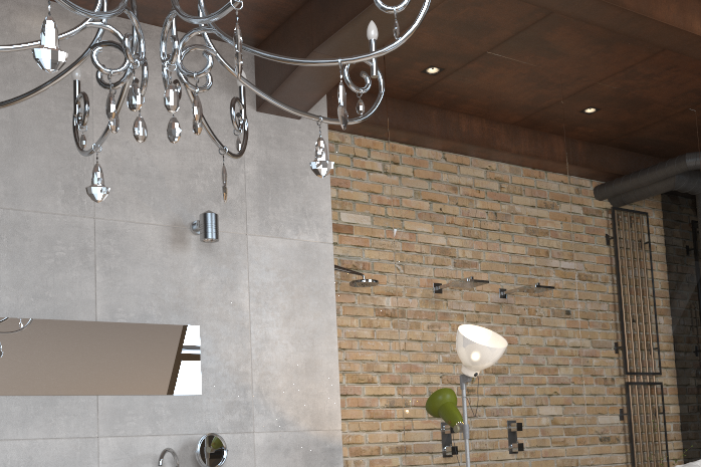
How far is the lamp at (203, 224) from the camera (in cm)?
483.0
